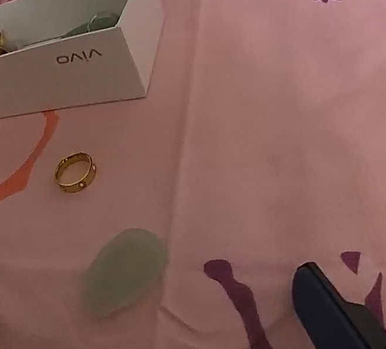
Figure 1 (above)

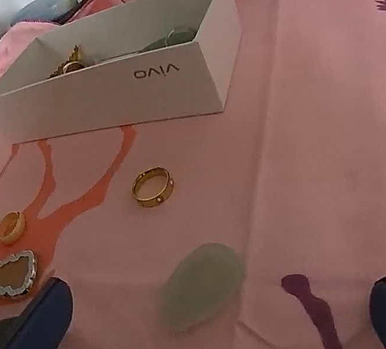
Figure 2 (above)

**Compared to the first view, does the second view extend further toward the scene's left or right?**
left

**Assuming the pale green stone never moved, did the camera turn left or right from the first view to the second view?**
left

